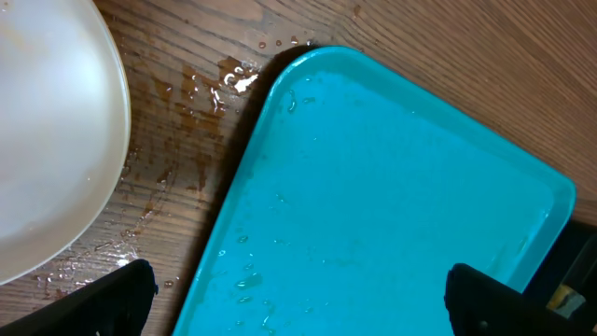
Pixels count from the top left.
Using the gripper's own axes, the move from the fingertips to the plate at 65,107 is 4.8 inches to the left, 1.2 inches up and 3.3 inches forward.
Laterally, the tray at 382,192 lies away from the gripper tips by 2.9 inches to the right.
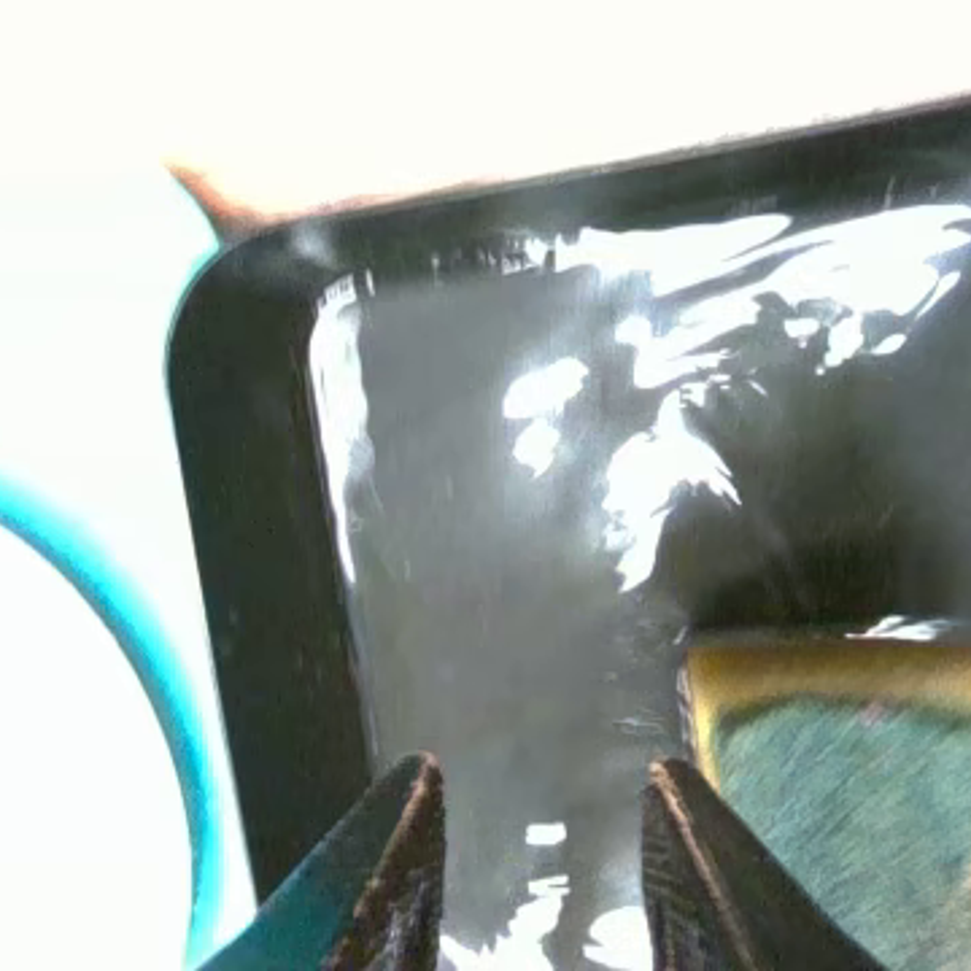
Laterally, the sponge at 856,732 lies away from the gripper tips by 2.1 inches to the right.
